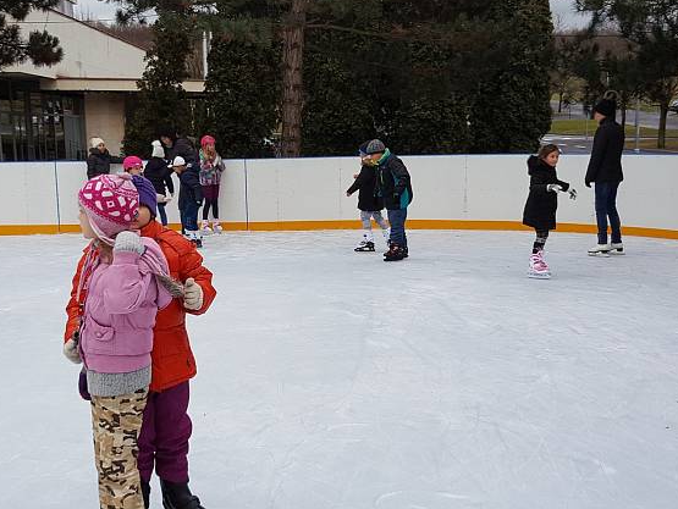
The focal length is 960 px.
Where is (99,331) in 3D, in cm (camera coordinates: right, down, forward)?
(-69, 22, 270)

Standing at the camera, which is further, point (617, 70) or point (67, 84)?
point (67, 84)

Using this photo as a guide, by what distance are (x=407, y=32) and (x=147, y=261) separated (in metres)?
14.7

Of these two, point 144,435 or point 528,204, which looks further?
point 528,204

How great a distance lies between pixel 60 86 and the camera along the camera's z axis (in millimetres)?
28901

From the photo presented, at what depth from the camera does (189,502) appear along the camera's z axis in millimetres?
3294

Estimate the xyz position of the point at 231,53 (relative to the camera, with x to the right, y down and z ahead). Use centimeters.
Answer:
(-246, -460, 2193)

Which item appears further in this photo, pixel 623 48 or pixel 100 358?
pixel 623 48

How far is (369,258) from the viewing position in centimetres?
1041

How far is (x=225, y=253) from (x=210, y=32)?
5324mm

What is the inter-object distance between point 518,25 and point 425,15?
5.31m

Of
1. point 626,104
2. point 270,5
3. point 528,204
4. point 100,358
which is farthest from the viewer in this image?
point 626,104

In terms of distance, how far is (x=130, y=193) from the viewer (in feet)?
8.93

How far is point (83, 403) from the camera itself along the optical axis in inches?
193

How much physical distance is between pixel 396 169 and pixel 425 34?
7802mm

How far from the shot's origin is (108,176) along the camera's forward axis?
2.85 m

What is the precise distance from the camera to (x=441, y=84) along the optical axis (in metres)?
18.0

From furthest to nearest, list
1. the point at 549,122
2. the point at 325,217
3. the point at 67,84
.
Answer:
the point at 67,84 > the point at 549,122 > the point at 325,217

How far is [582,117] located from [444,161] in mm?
34622

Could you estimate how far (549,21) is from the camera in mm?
24211

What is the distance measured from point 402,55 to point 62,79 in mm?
14418

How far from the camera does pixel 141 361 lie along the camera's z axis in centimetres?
278

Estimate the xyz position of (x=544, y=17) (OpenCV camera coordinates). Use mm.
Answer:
(5062, -5852, 24177)
